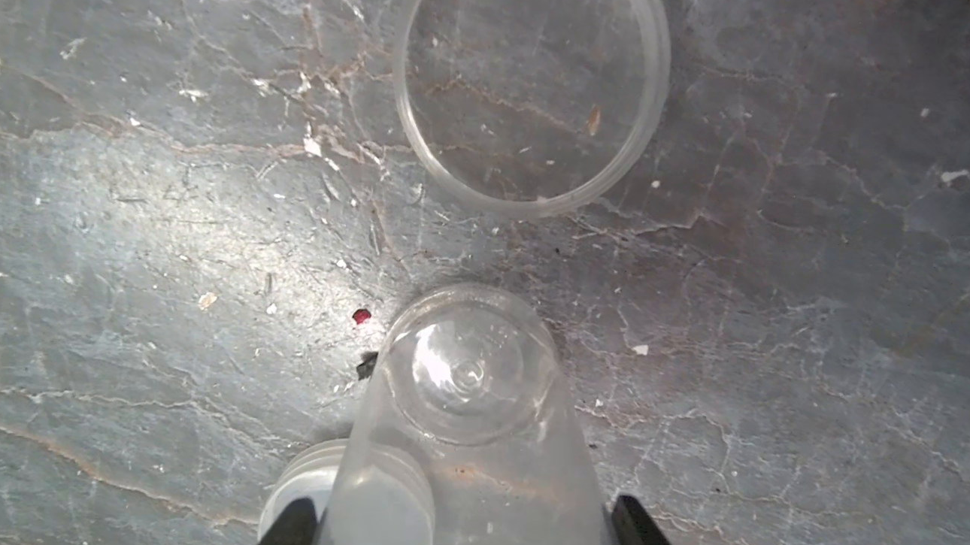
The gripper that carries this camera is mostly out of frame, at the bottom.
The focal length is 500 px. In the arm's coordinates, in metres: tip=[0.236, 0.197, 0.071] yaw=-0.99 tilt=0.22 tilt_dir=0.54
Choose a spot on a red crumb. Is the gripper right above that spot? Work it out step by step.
Red crumb: pixel (359, 315)
Going straight down, the gripper lands at: (468, 386)
Error right in the image ≈ -0.033 m
Error up in the image ≈ 0.018 m
Image right, in the arm's axes = (cos(yaw), sin(yaw)) = (cos(-0.99), sin(-0.99)) = (0.549, -0.836)
Image up, in the arm's axes = (-sin(yaw), cos(yaw)) = (0.836, 0.549)
Move = error right × image right + error up × image up = -0.033 × (0.549, -0.836) + 0.018 × (0.836, 0.549) = (-0.003, 0.037) m
New position = tip + move = (0.236, 0.197) + (-0.003, 0.037) = (0.233, 0.234) m
Distance to move = √((-0.003)² + 0.037²) = 0.037 m
Lined up (within 0.02 m)? 0.037 ≥ 0.02, so no
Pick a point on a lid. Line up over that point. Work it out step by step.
Lid: pixel (531, 56)
Going straight down, the gripper lands at: (468, 386)
Error right in the image ≈ 0.015 m
Error up in the image ≈ 0.086 m
Image right, in the arm's axes = (cos(yaw), sin(yaw)) = (cos(-0.99), sin(-0.99)) = (0.549, -0.836)
Image up, in the arm's axes = (-sin(yaw), cos(yaw)) = (0.836, 0.549)
Move = error right × image right + error up × image up = 0.015 × (0.549, -0.836) + 0.086 × (0.836, 0.549) = (0.080, 0.035) m
New position = tip + move = (0.236, 0.197) + (0.080, 0.035) = (0.316, 0.232) m
Distance to move = √(0.080² + 0.035²) = 0.087 m
Lined up before moving (within 0.02 m)? 0.087 ≥ 0.02, so no
